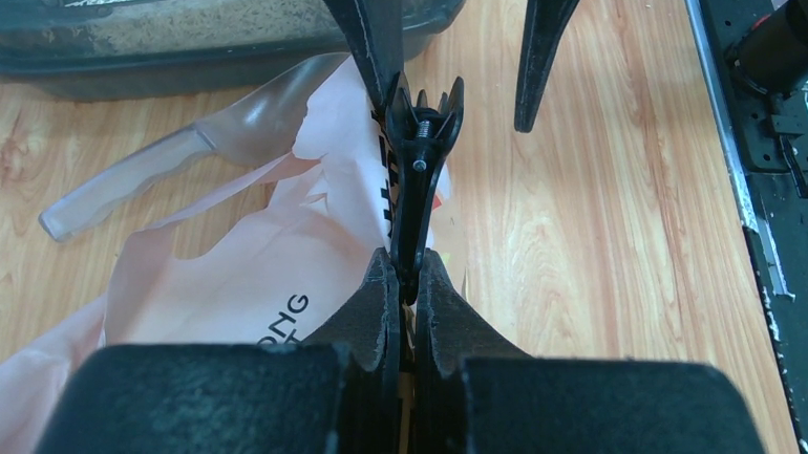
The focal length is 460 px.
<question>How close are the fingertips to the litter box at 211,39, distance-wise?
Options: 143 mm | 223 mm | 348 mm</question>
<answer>223 mm</answer>
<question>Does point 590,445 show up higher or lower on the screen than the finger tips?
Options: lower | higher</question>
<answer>lower</answer>
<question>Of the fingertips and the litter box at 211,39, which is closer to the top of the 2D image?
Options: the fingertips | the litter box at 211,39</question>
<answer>the litter box at 211,39</answer>
